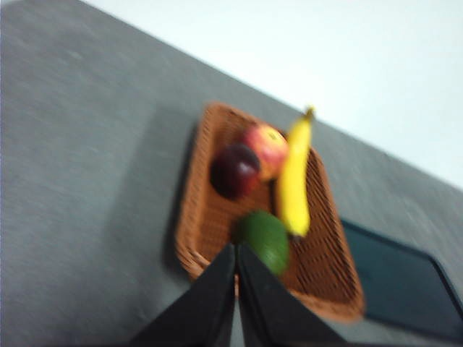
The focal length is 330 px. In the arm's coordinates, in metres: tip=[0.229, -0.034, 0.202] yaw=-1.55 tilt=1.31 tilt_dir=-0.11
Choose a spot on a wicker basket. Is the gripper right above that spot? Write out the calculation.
Wicker basket: at (320, 276)
Spot straight below the gripper: below the picture
Error right in the picture ≈ 0.174 m
Error up in the picture ≈ 0.140 m
Picture right, in the arm's axes = (cos(yaw), sin(yaw)) = (cos(-1.55), sin(-1.55)) = (0.021, -1.000)
Picture up, in the arm's axes = (-sin(yaw), cos(yaw)) = (1.000, 0.021)
Move = error right × picture right + error up × picture up = 0.174 × (0.021, -1.000) + 0.140 × (1.000, 0.021) = (0.144, -0.171) m
New position = tip + move = (0.229, -0.034) + (0.144, -0.171) = (0.373, -0.205) m
Distance to move = √(0.144² + (-0.171)²) = 0.224 m
Lined up (within 0.02 m)? 0.224 ≥ 0.02, so no
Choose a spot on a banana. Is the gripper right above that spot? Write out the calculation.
Banana: at (293, 212)
Spot straight below the gripper: below the picture
Error right in the picture ≈ 0.138 m
Error up in the picture ≈ 0.207 m
Picture right, in the arm's axes = (cos(yaw), sin(yaw)) = (cos(-1.55), sin(-1.55)) = (0.021, -1.000)
Picture up, in the arm's axes = (-sin(yaw), cos(yaw)) = (1.000, 0.021)
Move = error right × picture right + error up × picture up = 0.138 × (0.021, -1.000) + 0.207 × (1.000, 0.021) = (0.210, -0.134) m
New position = tip + move = (0.229, -0.034) + (0.210, -0.134) = (0.439, -0.168) m
Distance to move = √(0.210² + (-0.134)²) = 0.249 m
Lined up (within 0.02 m)? 0.249 ≥ 0.02, so no
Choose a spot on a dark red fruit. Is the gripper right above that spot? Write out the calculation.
Dark red fruit: at (235, 169)
Spot straight below the gripper: below the picture
Error right in the picture ≈ 0.053 m
Error up in the picture ≈ 0.225 m
Picture right, in the arm's axes = (cos(yaw), sin(yaw)) = (cos(-1.55), sin(-1.55)) = (0.021, -1.000)
Picture up, in the arm's axes = (-sin(yaw), cos(yaw)) = (1.000, 0.021)
Move = error right × picture right + error up × picture up = 0.053 × (0.021, -1.000) + 0.225 × (1.000, 0.021) = (0.226, -0.048) m
New position = tip + move = (0.229, -0.034) + (0.226, -0.048) = (0.455, -0.082) m
Distance to move = √(0.226² + (-0.048)²) = 0.231 m
Lined up (within 0.02 m)? 0.231 ≥ 0.02, so no
